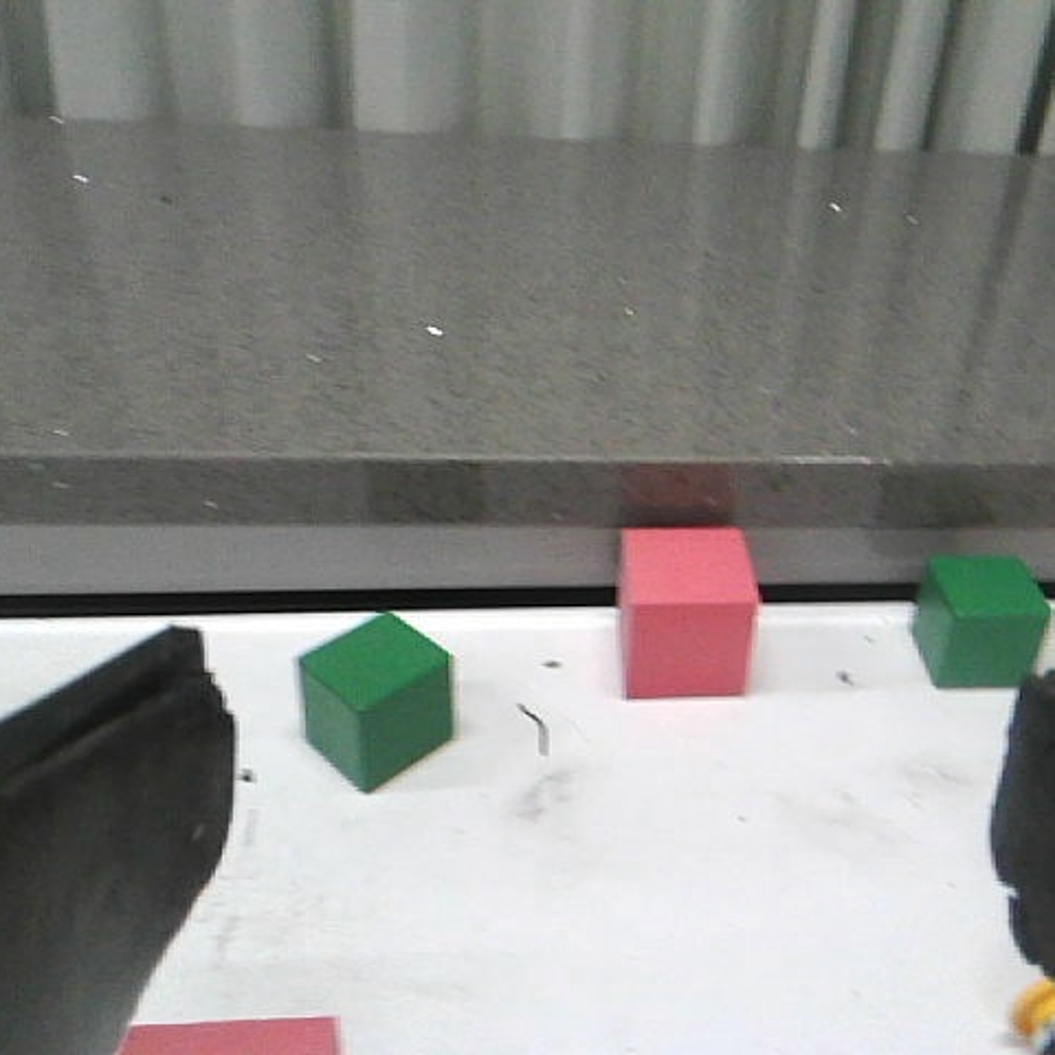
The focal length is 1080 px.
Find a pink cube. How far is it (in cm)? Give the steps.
Position in the image: (691, 598)
Edge pixels: (689, 528), (689, 695)
Apparent span = 695 - 528 = 167 px
Physical span ≈ 8.1 cm
Depth = focal length * physical span / apparent span = 1080 * 8.1 / 167 = 52.4 cm
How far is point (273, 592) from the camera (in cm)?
56.3
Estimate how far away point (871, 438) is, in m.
0.558
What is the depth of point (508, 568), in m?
0.562
